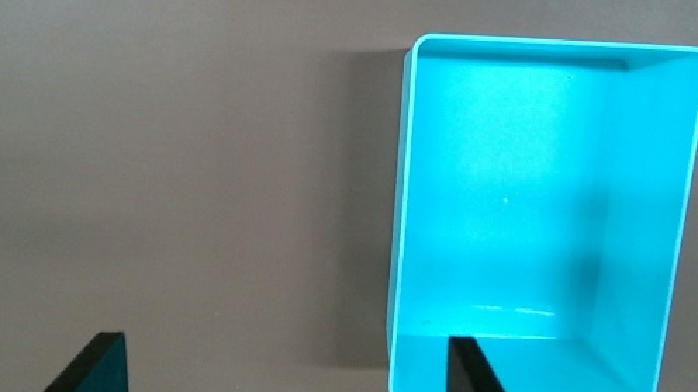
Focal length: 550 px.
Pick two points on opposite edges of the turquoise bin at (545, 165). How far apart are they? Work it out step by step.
Real span ≈ 24.2 cm
Edge pixels: (396, 213), (682, 233)
Span in the image = √((682 − 396)² + (233 − 213)²) = 287 px
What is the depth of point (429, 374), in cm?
51.3
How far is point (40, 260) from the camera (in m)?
0.558
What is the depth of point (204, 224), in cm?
55.4
